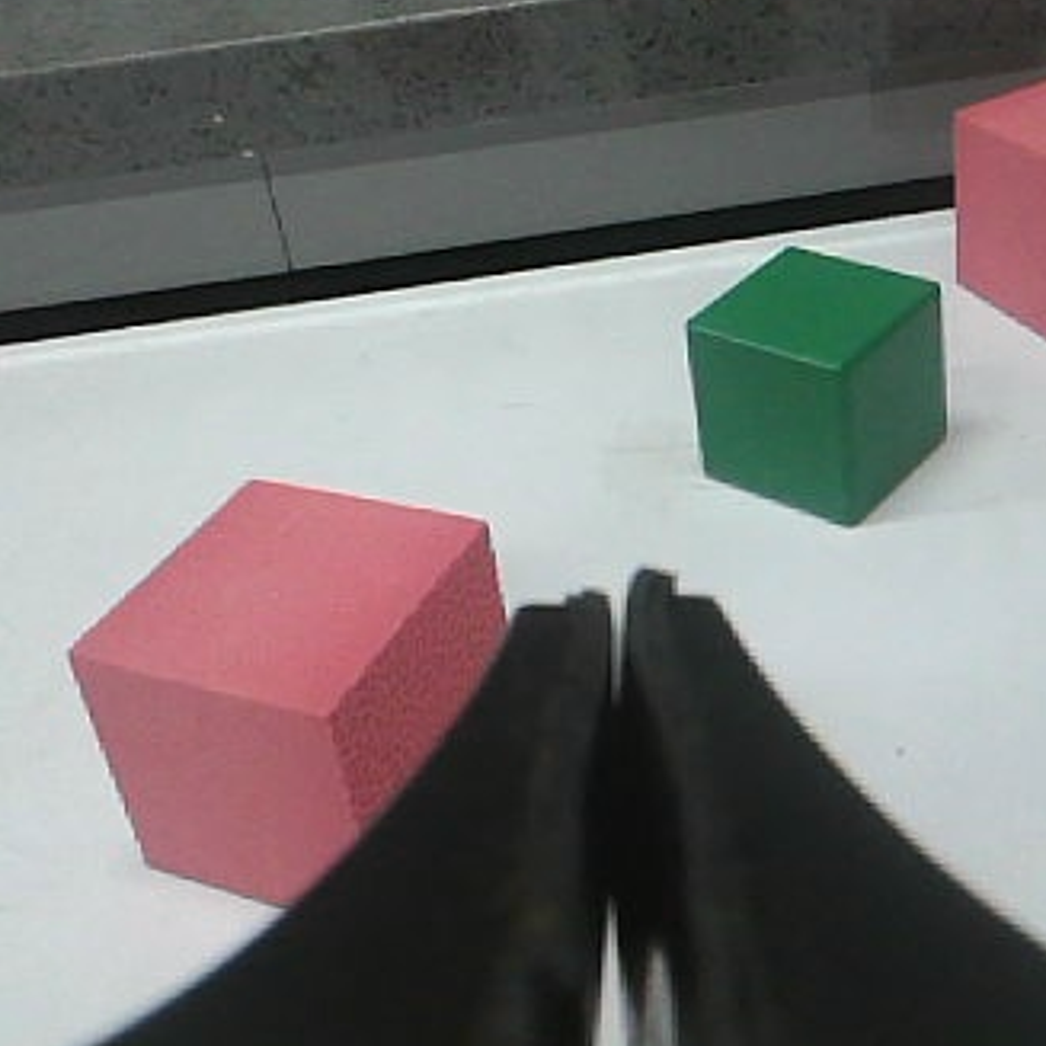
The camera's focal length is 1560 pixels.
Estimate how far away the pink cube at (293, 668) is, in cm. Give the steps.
True size: about 9.1 cm
Opposite edges: (131, 820), (459, 515)
Size in pixels = sqrt((459 - 131)^2 + (820 - 515)^2) = 448 px
Depth = focal length * true size / size in pixels = 1560 * 9.1 / 448 = 31.7 cm
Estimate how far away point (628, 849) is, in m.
0.107
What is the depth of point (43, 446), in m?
0.491
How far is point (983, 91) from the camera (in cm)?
52.6
